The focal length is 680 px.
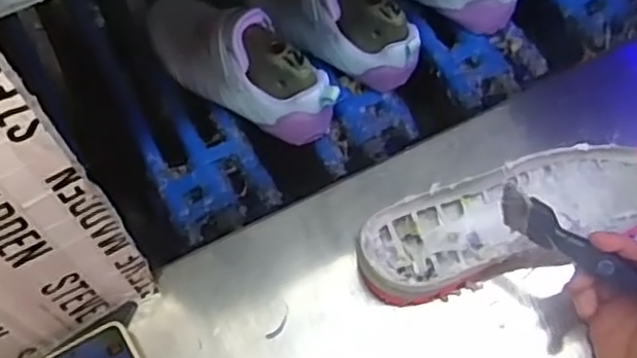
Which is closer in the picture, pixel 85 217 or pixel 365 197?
pixel 85 217

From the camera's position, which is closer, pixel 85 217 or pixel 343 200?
pixel 85 217

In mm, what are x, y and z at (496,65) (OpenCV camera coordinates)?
(169, -106, 649)

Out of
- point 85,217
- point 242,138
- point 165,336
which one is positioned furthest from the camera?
point 242,138

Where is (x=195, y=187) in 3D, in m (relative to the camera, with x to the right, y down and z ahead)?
(-0.110, 0.009, 0.613)

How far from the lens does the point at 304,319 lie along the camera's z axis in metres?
0.517

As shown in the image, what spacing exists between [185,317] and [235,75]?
20.8 cm

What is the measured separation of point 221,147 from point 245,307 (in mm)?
170

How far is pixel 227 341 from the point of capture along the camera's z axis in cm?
50.8

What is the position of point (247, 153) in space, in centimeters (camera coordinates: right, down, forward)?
(-6.4, -2.2, 62.7)

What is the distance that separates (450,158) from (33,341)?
0.358m

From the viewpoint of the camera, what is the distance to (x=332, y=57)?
2.087ft

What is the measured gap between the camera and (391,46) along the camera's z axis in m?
0.602

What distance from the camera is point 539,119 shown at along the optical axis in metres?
0.592

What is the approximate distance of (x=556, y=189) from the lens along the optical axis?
21.48 inches

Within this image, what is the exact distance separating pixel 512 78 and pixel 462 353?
11.00 inches

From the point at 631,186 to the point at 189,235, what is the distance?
365 millimetres

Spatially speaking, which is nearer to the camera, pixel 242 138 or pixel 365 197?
pixel 365 197

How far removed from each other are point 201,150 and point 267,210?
8.5cm

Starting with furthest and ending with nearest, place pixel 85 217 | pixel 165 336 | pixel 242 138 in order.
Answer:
1. pixel 242 138
2. pixel 165 336
3. pixel 85 217

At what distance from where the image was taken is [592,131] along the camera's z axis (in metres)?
0.585

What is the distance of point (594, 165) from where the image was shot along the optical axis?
552 millimetres

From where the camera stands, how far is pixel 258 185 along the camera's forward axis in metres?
0.607
